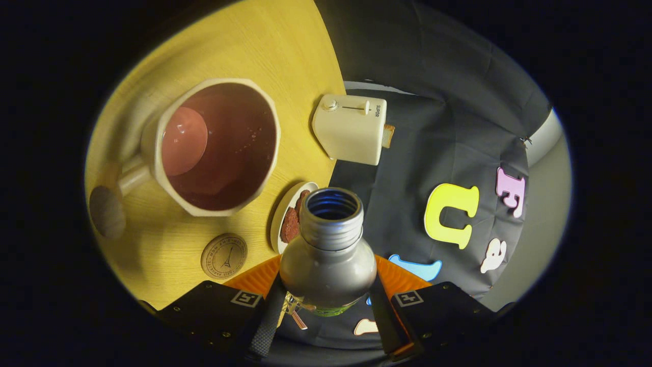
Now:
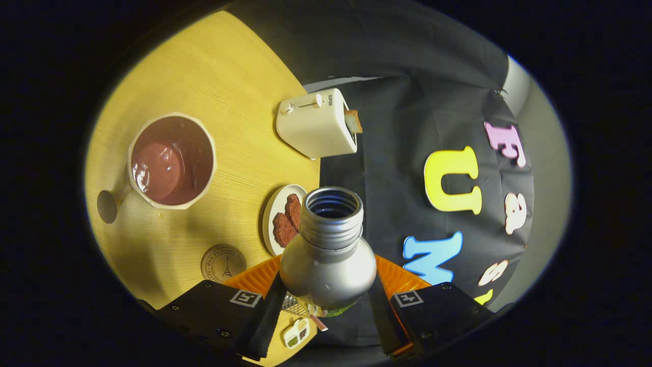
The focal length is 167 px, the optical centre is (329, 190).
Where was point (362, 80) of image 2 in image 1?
[397, 92]
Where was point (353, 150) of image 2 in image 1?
[376, 162]
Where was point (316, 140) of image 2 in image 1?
[346, 144]
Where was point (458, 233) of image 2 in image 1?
[439, 262]
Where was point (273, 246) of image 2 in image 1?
[278, 241]
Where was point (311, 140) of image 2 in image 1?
[342, 143]
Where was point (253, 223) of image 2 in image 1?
[265, 214]
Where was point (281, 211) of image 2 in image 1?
[292, 206]
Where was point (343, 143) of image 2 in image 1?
[371, 155]
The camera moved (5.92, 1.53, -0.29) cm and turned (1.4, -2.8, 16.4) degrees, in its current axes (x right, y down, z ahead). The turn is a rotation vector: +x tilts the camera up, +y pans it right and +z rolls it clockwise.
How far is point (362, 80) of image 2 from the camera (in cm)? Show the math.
Same point in image 1: (397, 92)
Lens distortion: too large to triangulate
Depth by eye ≈ 79.8 cm
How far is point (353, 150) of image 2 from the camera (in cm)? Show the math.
Same point in image 1: (376, 162)
Lens distortion: too large to triangulate
Depth by eye ≈ 46.0 cm
